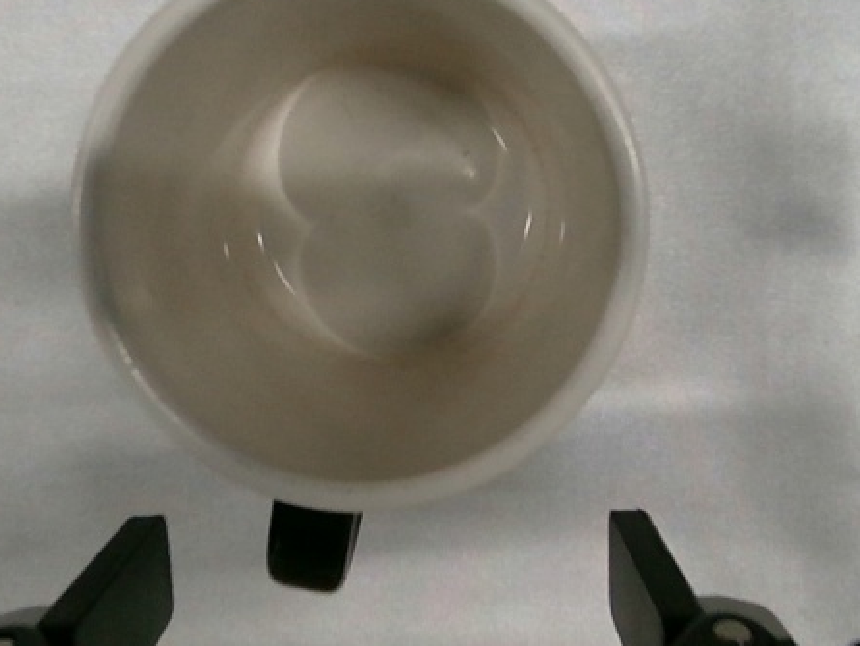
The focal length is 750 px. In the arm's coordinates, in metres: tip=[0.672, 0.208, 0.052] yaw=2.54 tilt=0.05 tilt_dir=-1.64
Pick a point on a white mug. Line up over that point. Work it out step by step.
White mug: at (363, 220)
Where the gripper would land: (394, 506)
Gap right in the picture ≈ -0.011 m
Gap up in the picture ≈ 0.065 m
Picture right, in the arm's axes = (cos(yaw), sin(yaw)) = (cos(2.54), sin(2.54)) = (-0.824, 0.566)
Picture up, in the arm's axes = (-sin(yaw), cos(yaw)) = (-0.566, -0.824)
Move = gap right * picture right + gap up * picture up = -0.011 * (-0.824, 0.566) + 0.065 * (-0.566, -0.824) = (-0.028, -0.060) m
New position = tip + move = (0.672, 0.208) + (-0.028, -0.060) = (0.644, 0.148) m
Distance to move = sqrt((-0.028)^2 + (-0.060)^2) = 0.066 m
Lined up before moving (within 0.02 m)? 0.066 >= 0.02, so no
